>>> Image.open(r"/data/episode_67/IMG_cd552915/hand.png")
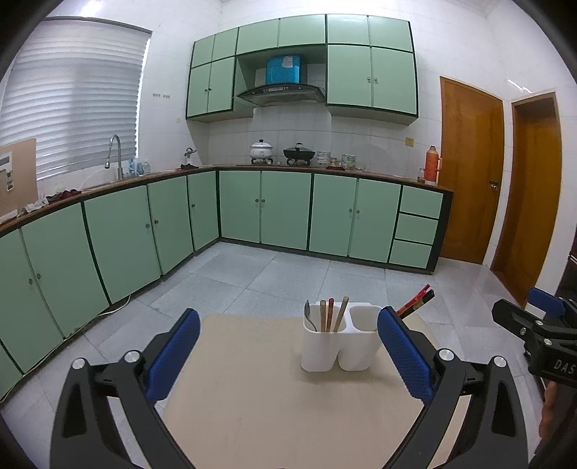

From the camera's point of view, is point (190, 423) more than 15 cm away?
yep
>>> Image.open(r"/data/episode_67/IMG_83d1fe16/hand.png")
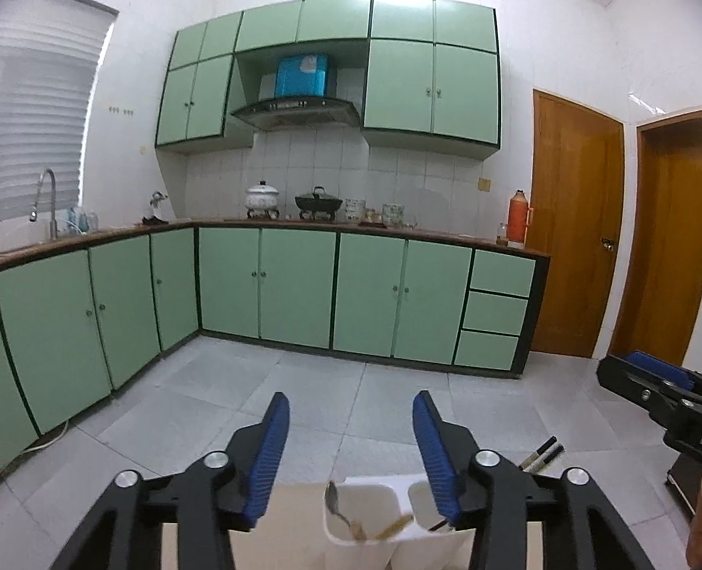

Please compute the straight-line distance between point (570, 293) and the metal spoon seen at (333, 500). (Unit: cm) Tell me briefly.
Just about 244.2 cm.
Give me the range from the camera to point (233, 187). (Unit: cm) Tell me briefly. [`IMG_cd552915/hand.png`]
The camera is 198.8 cm from point (233, 187).
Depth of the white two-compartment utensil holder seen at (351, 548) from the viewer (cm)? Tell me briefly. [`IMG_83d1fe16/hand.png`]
Close to 19.2 cm.
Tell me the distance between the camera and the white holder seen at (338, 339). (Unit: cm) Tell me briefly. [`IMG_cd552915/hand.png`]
32.3 cm, roughly.
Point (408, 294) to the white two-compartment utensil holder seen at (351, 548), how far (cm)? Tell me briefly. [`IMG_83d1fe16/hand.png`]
154.2 cm or so.
